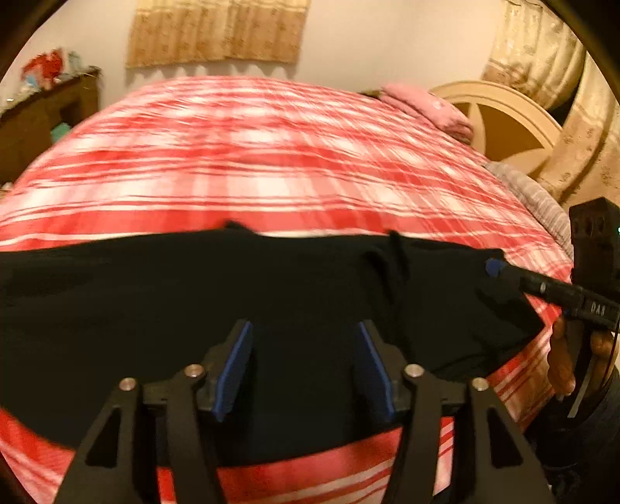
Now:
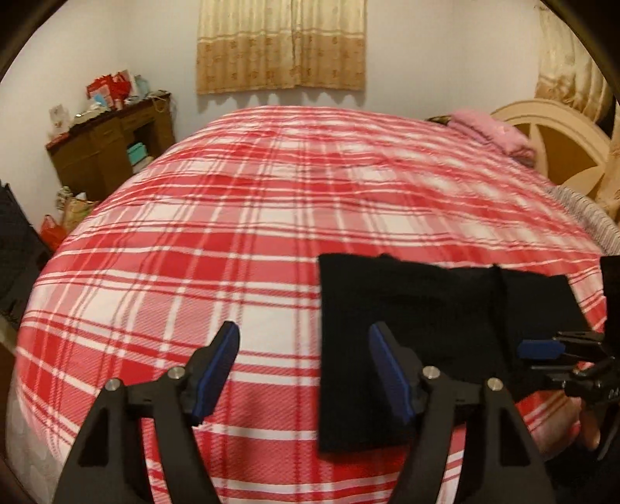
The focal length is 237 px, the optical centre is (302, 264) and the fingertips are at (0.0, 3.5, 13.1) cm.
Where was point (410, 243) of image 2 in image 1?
[280, 207]
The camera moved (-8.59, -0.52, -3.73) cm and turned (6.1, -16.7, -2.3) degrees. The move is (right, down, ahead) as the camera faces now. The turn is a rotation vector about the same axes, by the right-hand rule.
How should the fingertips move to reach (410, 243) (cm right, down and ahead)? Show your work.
Match in image 1: (280, 207)
Lens distortion: too large to triangulate
Estimated depth ≈ 27.5 cm
Right of the camera ≈ 13.6 cm
Down from the camera ≈ -2.7 cm
Offset = (right, down, depth) − fingertips = (13.6, -2.7, 27.5) − (0.0, 3.5, 13.1) = (13.6, -6.2, 14.4) cm
Between the fingers? no
